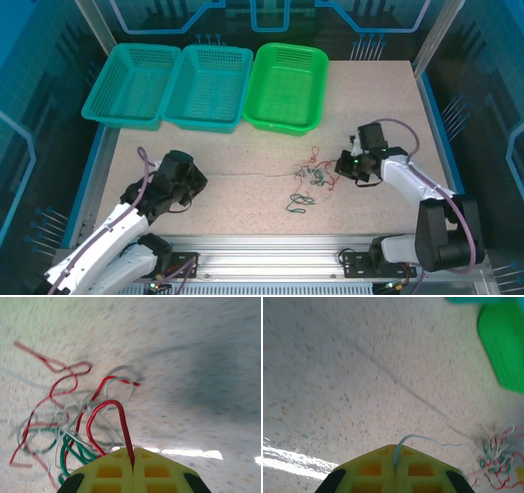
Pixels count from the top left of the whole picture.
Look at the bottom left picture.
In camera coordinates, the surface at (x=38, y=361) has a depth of 182 mm.
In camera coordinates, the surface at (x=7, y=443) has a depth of 245 mm.
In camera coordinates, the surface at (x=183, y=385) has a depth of 119 mm.
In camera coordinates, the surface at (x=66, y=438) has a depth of 179 mm.
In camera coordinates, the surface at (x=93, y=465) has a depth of 70 mm.
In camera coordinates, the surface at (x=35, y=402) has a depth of 198 mm.
